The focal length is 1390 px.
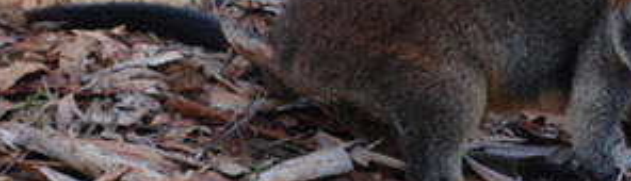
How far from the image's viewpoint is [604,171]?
4.35m

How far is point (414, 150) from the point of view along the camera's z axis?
4.30 meters

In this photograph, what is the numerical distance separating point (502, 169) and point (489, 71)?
446mm

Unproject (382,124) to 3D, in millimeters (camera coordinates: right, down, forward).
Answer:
(222, 113, 4624)

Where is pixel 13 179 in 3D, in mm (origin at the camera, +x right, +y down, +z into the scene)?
(-832, 248, 4010)

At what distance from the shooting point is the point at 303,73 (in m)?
4.48

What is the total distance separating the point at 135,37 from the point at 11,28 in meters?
0.42

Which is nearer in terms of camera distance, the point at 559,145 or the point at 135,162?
the point at 135,162

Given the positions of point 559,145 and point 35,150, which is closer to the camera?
point 35,150

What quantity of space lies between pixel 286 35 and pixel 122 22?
2.31 ft

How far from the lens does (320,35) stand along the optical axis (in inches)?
173

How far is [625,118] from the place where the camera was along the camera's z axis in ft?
15.0

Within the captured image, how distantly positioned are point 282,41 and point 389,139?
48cm

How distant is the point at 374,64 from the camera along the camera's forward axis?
14.1 feet

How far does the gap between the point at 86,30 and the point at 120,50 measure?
0.54 feet

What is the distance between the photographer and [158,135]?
447 cm

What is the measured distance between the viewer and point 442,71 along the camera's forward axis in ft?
13.9

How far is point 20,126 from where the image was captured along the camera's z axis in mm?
4274

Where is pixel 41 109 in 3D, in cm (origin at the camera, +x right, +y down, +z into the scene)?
(-83, 6, 437)

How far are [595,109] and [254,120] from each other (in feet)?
3.72
